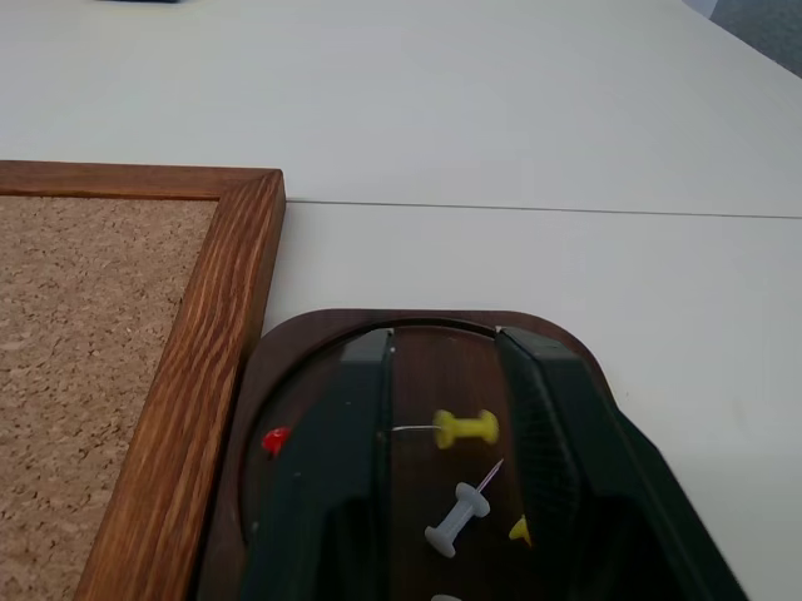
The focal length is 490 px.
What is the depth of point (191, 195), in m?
0.168
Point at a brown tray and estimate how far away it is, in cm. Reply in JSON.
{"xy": [414, 323], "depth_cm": 13.9}
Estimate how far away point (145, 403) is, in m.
0.111
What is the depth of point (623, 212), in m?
0.200
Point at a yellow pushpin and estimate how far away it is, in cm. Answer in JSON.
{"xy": [464, 430], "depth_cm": 11.5}
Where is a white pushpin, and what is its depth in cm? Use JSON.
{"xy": [458, 516], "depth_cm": 10.0}
